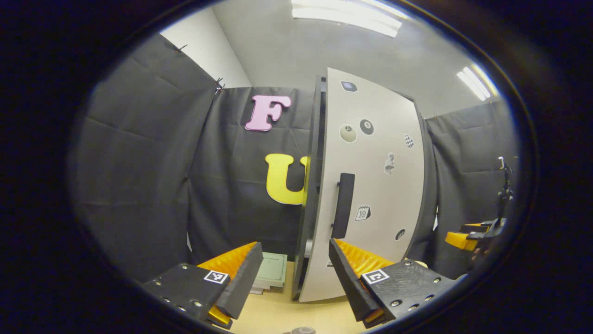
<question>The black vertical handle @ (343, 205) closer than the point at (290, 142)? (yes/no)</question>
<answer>yes</answer>
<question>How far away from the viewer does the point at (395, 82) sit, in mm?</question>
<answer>Around 1443 mm.</answer>
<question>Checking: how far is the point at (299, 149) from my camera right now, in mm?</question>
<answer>It's roughly 924 mm from the lens.</answer>
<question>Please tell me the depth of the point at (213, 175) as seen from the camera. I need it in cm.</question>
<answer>The camera is 85 cm from the point at (213, 175).</answer>
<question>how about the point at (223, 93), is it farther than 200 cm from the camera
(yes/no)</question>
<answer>no</answer>
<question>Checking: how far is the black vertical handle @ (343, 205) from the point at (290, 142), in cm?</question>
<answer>About 70 cm apart.</answer>
